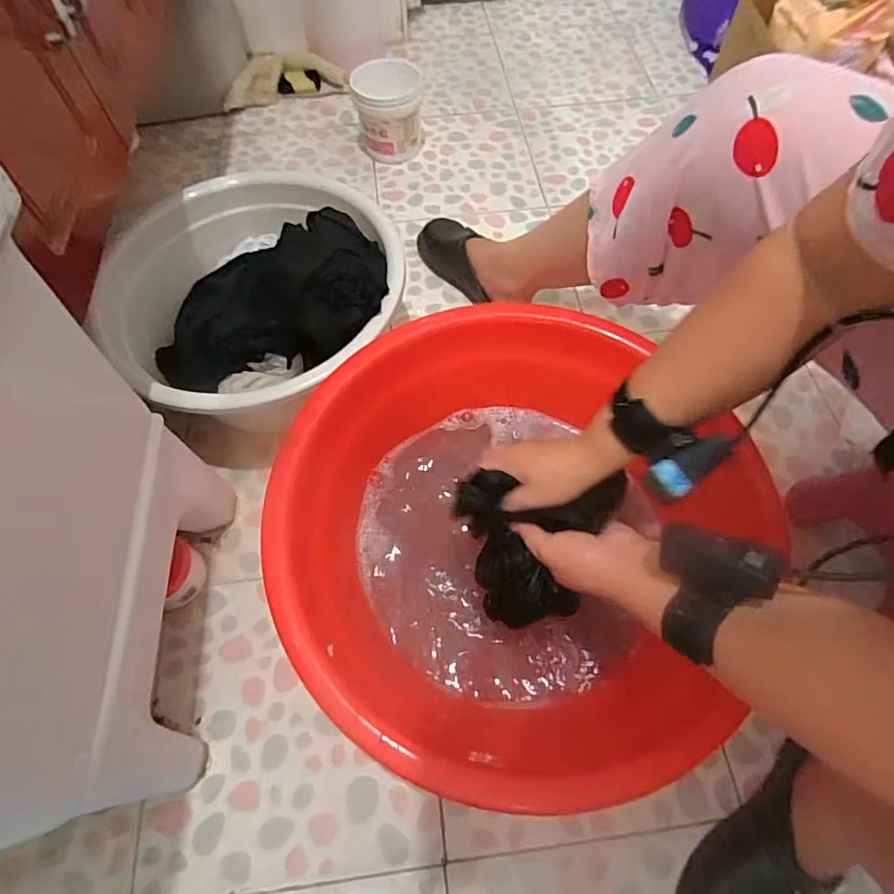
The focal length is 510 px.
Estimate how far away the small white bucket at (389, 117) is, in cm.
93.0
